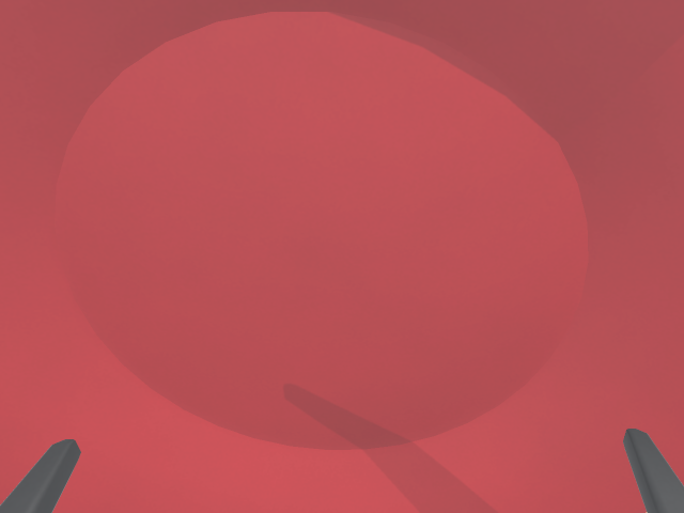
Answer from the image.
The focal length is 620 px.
In the pointing direction, the distance still to close between the jaws and the plate at <393, 245> is thirty-five millimetres.
Only counting the approach direction, the spot at pixel <78, 73> is forward of the fingertip plane by thirty-four millimetres.
Counting only the direction the gripper points, the spot at pixel <271, 382> is ahead of the jaw tips by thirty-four millimetres.
